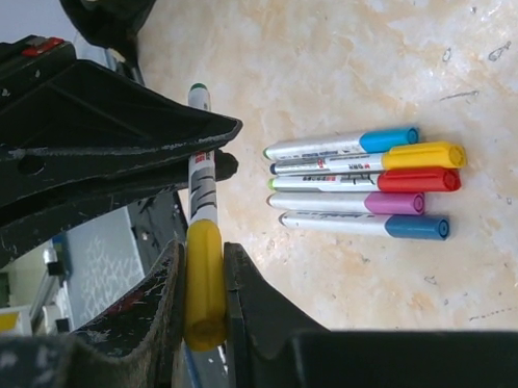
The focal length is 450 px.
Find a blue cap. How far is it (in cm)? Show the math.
Location: (408, 227)
Endpoints: (385, 226), (448, 228)
Apparent span = √((448 − 385)² + (228 − 226)²) = 63 px
True span ≈ 3.1 cm
Depth = focal length × true span / apparent span = 450 × 3.1 / 63 = 22.1 cm
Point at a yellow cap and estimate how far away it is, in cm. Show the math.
Location: (425, 154)
Endpoints: (383, 156), (465, 154)
Apparent span = √((465 − 383)² + (156 − 154)²) = 82 px
True span ≈ 4.0 cm
Depth = focal length × true span / apparent span = 450 × 4.0 / 82 = 22.0 cm
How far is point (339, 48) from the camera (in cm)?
28.3
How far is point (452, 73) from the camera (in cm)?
22.1
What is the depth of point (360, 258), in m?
0.27
